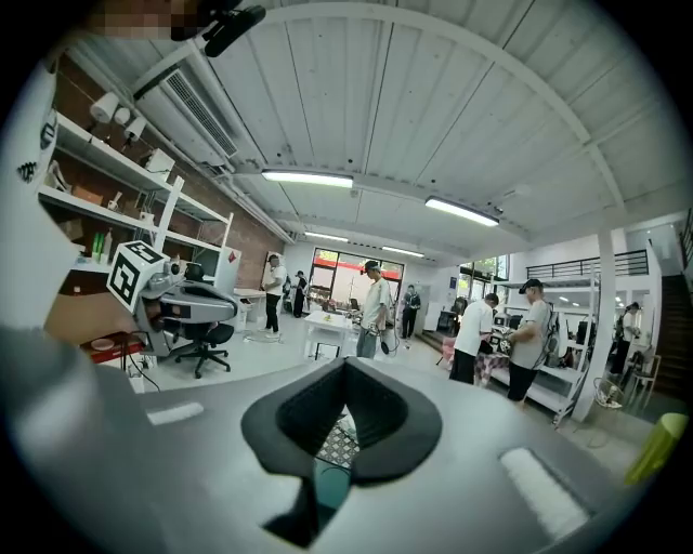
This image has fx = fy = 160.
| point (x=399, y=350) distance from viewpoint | 358 centimetres |
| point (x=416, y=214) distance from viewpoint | 287 centimetres |
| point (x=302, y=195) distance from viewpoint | 291 centimetres |
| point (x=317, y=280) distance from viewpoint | 463 centimetres |
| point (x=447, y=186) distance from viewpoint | 189 centimetres |
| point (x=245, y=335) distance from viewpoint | 261 centimetres |
